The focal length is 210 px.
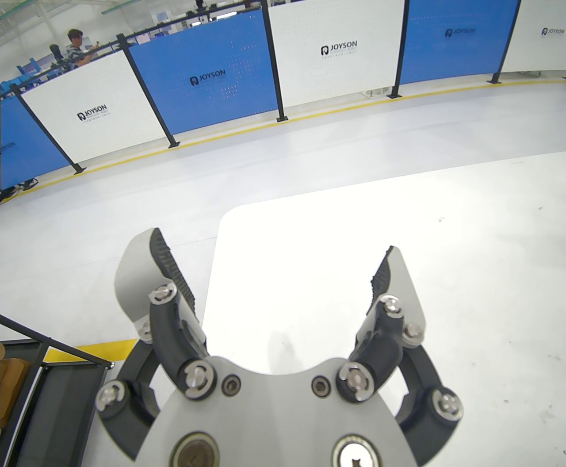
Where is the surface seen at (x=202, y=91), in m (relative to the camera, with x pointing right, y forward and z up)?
(-0.861, 2.446, 1.750)

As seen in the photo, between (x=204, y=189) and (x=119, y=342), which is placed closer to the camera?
(x=119, y=342)

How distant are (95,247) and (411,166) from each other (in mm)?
2565

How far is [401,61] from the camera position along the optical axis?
7.903 feet

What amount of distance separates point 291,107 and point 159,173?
1.866 metres

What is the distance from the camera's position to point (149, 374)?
8.0 centimetres

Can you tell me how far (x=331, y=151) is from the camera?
1975 millimetres

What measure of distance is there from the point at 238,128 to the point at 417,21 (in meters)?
2.397

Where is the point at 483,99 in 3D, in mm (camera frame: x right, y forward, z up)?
(2426, 2219, 1618)

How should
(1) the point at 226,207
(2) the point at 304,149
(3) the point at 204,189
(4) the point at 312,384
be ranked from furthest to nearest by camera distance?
(2) the point at 304,149
(3) the point at 204,189
(1) the point at 226,207
(4) the point at 312,384

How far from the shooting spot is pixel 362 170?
167.4cm

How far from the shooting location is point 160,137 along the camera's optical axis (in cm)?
268.1

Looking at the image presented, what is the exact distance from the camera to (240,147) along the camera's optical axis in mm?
2400

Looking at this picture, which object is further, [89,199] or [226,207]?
[89,199]

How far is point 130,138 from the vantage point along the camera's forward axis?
2.601 m

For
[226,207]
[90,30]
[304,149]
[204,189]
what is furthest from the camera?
[90,30]

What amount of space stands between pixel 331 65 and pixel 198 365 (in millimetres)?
3217

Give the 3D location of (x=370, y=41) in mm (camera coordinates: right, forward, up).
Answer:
(1086, 2252, 2234)

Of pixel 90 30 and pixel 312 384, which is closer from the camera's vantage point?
pixel 312 384

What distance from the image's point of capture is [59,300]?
1330 mm

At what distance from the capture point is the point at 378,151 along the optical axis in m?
1.829

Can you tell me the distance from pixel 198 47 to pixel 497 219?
117.22 inches

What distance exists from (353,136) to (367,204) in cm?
204.4
